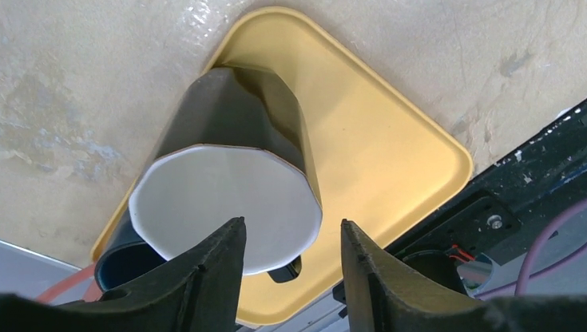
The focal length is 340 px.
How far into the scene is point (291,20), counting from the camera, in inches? 8.3 in.
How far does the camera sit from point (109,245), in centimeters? Its depth is about 21.2 cm.
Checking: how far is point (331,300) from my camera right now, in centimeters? The depth is 39.9 cm.
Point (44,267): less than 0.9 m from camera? Yes.
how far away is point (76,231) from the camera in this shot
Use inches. Close to 12.7 in.
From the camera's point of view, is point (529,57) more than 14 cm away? Yes.
